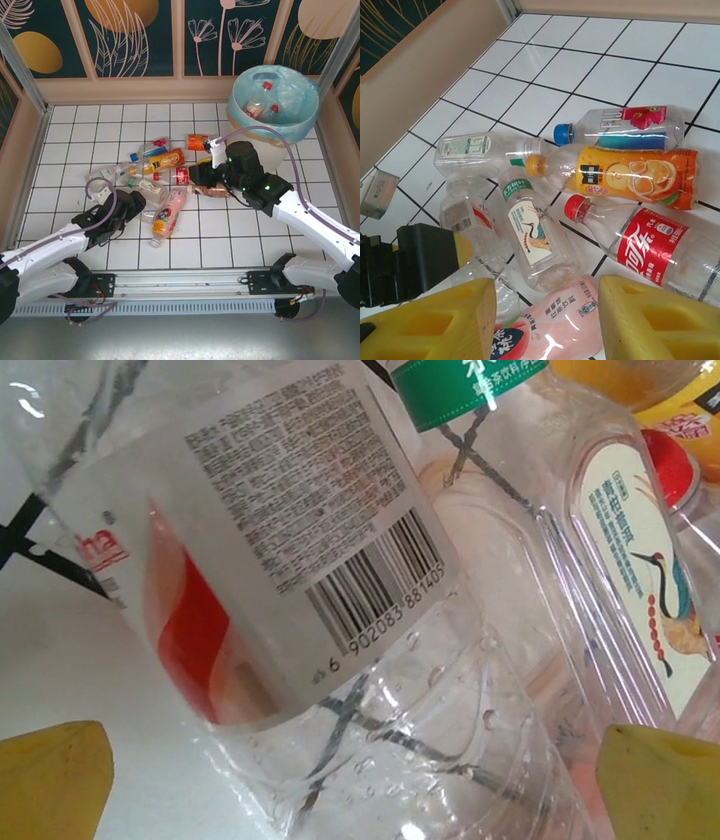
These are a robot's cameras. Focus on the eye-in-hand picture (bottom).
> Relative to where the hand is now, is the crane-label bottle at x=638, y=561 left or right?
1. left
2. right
2
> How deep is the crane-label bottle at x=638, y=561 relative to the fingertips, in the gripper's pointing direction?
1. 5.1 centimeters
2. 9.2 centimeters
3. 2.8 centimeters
1
